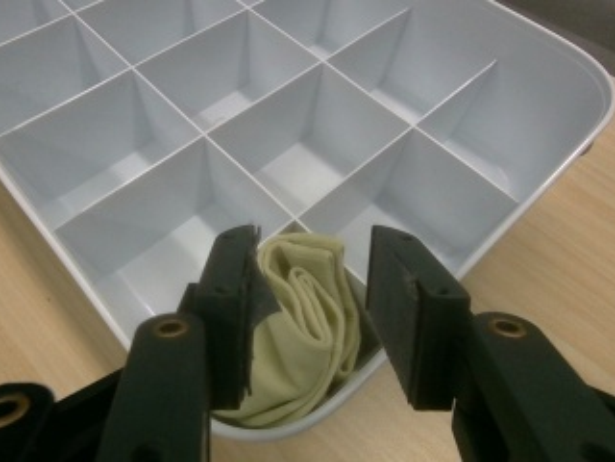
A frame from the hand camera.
Range to the cloth at column 304, row 318 in mm? Format: JSON
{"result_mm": 148}
Depth-wise, pixel column 49, row 434 or pixel column 148, row 104: which comes first? Format: JSON
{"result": "pixel column 49, row 434"}
Which of pixel column 120, row 308 and pixel column 502, row 110 is the camera farther from? Format: JSON
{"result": "pixel column 502, row 110"}
Which one is deeper in the image, pixel column 133, row 49 or pixel column 444, row 418? Format: JSON
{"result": "pixel column 133, row 49"}
Please tell me the depth of pixel column 481, row 293 as seen from the camera. In mm, please. Format: JSON
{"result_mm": 227}
